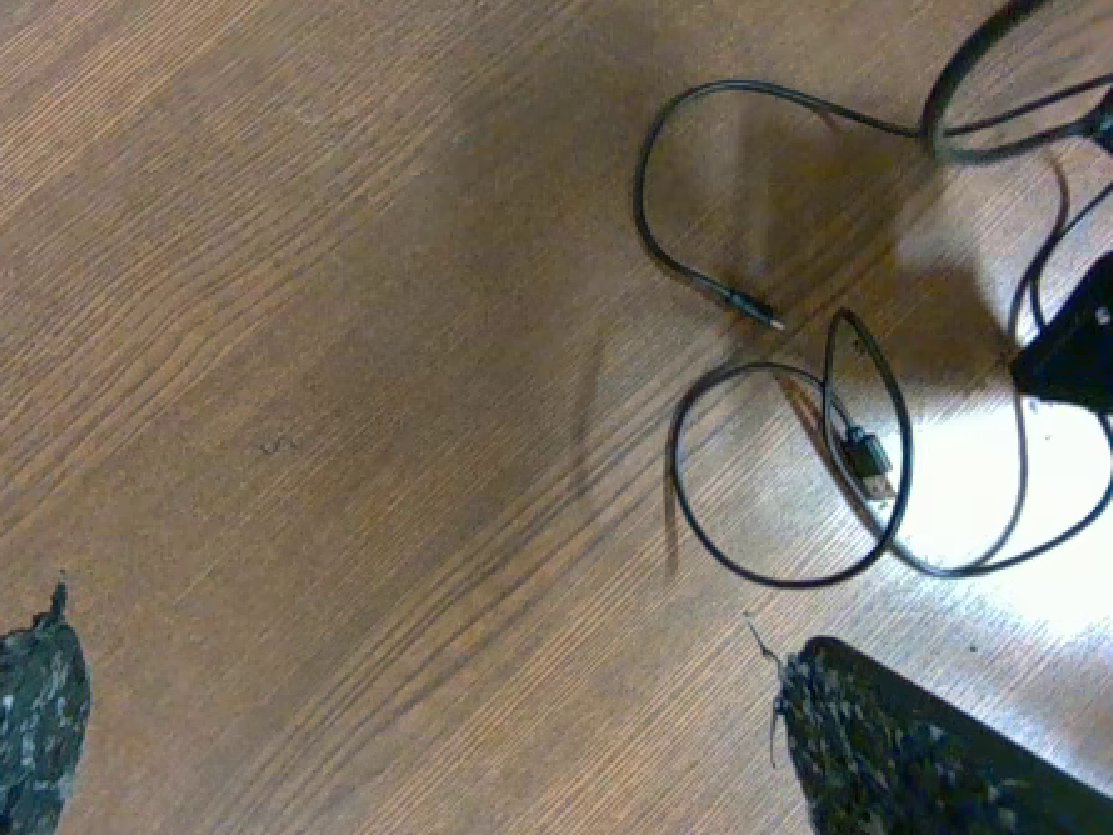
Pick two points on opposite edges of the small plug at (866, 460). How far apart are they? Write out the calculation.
Real size ~ 3.6 cm
Opposite edges: (852, 429), (886, 502)
Size in the image = sqrt((886 - 852)**2 + (502 - 429)**2) = 81 px
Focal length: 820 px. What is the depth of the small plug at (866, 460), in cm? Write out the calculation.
Depth = focal length * real size / size in the image = 820 * 3.6 / 81 = 36.4 cm
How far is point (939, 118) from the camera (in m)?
0.38
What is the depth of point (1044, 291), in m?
0.37
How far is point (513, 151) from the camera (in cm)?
36.1
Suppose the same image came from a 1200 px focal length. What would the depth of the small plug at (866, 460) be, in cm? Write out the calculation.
Depth = focal length * real size / size in the image = 1200 * 3.6 / 81 = 53.3 cm
